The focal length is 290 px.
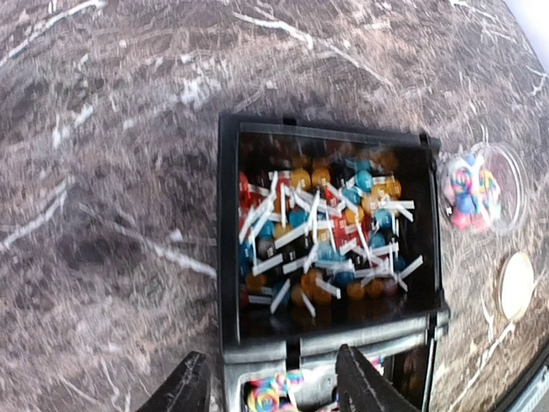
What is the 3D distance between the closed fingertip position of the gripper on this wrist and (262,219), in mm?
115

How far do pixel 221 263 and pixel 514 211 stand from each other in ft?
1.221

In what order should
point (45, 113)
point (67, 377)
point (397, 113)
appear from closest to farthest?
point (67, 377)
point (45, 113)
point (397, 113)

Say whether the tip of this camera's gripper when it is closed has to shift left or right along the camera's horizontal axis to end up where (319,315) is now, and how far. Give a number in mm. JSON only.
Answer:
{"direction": "right", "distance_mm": 30}

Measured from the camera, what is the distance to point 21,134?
0.181m

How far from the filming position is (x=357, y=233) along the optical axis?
0.708ft

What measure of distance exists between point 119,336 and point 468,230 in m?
0.339

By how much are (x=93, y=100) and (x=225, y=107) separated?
109 millimetres

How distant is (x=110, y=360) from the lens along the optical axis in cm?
17.9

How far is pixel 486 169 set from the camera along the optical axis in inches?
8.87

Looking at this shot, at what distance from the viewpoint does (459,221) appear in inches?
9.59

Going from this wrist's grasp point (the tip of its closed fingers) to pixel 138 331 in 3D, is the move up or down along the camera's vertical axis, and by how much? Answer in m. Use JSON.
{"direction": "down", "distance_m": 0.036}

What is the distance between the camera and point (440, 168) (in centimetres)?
26.2

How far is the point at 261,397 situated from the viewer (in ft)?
0.618

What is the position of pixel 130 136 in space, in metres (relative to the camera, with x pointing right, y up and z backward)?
(-0.103, 0.053, -0.203)

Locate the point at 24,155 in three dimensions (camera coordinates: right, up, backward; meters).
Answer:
(-0.198, 0.042, -0.181)

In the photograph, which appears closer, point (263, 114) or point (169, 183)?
point (169, 183)

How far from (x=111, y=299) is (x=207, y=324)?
0.072 m

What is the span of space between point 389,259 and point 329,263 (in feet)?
0.175

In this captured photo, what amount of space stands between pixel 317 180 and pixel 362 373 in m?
0.157

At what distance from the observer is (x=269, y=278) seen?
0.199m

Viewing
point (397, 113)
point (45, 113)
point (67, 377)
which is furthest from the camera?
point (397, 113)

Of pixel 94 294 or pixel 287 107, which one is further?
pixel 287 107

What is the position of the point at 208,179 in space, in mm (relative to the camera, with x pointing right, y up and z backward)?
(-42, 20, -212)

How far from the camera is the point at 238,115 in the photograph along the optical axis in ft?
0.475

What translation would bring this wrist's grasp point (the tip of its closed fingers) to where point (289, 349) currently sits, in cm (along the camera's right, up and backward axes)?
(0.9, -1.6, -4.0)

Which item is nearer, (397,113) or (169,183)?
(169,183)
